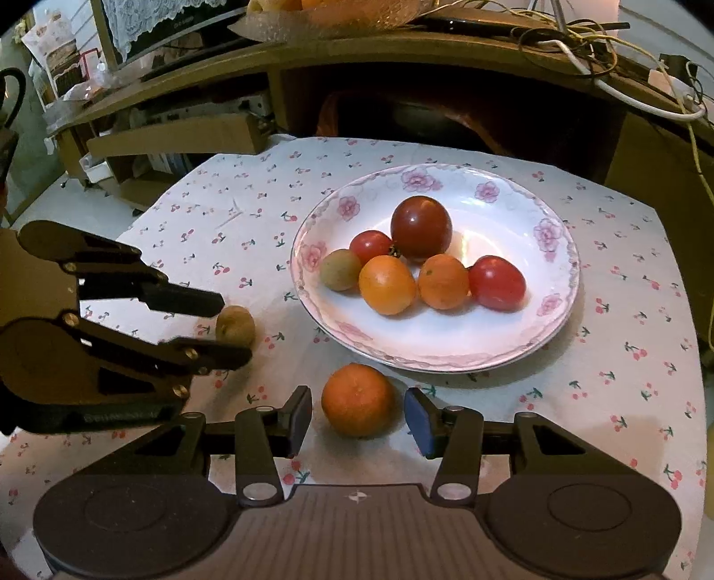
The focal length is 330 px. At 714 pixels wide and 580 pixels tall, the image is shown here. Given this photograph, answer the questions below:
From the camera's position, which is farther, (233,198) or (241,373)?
(233,198)

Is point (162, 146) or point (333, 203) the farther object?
point (162, 146)

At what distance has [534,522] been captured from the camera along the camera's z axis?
0.043m

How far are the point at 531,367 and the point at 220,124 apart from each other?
450 millimetres

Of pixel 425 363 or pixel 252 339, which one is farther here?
pixel 252 339

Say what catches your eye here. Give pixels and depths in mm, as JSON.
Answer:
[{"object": "cherry-print tablecloth", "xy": [625, 357], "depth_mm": 161}, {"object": "kiwi", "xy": [340, 270], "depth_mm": 192}, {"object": "flowered plate", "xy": [557, 232], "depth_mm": 189}, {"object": "orange", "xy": [358, 399], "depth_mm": 143}]

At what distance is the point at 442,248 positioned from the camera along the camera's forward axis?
0.202 metres

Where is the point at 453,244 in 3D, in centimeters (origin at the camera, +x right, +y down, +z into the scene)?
(6.7, -5.0, 22.7)

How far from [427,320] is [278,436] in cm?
12.5

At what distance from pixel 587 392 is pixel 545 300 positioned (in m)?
0.061

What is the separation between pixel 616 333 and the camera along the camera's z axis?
0.172 m

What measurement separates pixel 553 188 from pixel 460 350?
21.4cm

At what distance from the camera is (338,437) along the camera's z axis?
164mm

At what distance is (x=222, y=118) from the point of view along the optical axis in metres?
0.358

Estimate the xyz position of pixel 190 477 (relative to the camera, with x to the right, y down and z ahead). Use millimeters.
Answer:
(-35, 33, 55)

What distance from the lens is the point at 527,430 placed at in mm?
76

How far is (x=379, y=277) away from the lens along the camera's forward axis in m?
0.185

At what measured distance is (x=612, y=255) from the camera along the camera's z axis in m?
0.210
